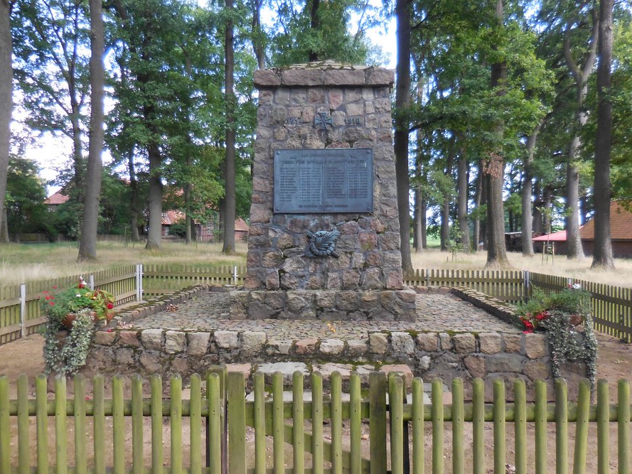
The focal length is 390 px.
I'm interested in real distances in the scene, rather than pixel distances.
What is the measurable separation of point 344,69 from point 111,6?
18.5 meters

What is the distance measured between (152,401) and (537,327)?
4.19 meters

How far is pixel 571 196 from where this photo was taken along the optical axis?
65.3 ft

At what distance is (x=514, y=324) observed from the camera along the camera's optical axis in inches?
204

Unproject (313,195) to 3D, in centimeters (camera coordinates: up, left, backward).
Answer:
(68, 4, -636)

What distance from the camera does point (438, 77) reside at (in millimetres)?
16732

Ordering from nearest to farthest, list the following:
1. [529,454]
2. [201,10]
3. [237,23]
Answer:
[529,454]
[237,23]
[201,10]

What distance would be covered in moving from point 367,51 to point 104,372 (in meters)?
23.1

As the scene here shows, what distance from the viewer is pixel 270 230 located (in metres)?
6.44

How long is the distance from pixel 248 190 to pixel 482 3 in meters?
18.7

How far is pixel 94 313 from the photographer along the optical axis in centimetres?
490

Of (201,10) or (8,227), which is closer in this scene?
(201,10)

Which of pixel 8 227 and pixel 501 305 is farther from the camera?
pixel 8 227

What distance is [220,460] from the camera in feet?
8.20

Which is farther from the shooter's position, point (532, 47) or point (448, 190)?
point (448, 190)

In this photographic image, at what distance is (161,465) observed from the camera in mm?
2450

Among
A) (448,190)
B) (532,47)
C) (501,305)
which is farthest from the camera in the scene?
(448,190)

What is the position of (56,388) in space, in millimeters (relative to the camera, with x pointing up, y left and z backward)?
(-918, 1572, -2433)

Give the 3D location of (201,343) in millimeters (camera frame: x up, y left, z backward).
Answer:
(-1247, 1336, -4642)

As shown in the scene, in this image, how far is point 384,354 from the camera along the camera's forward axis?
4460 millimetres

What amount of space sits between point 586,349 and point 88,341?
574 centimetres

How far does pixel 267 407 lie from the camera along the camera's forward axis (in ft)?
8.19

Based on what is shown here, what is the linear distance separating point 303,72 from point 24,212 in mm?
37811
